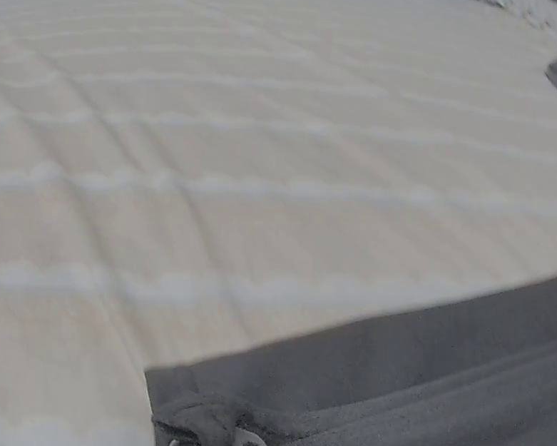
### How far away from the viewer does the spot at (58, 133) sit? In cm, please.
23.8 centimetres

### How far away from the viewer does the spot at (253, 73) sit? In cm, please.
35.0 centimetres

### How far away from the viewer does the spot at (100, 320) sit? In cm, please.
14.7 centimetres

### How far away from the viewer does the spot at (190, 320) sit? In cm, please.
15.6 centimetres

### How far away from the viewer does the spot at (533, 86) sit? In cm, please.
52.0 centimetres

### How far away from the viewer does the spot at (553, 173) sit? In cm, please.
32.0 centimetres

